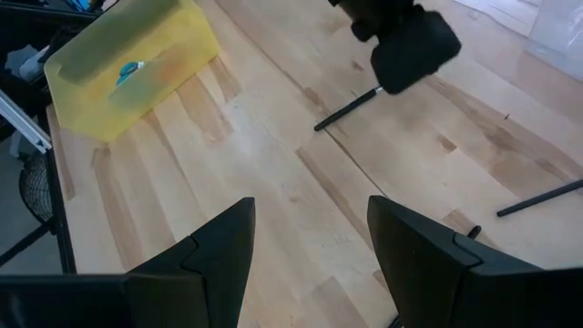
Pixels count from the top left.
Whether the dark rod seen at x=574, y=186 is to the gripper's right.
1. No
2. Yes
2.
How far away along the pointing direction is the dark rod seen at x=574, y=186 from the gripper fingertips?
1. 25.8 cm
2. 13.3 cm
2.
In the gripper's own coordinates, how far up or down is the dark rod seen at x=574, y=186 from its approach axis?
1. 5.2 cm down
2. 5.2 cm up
1.
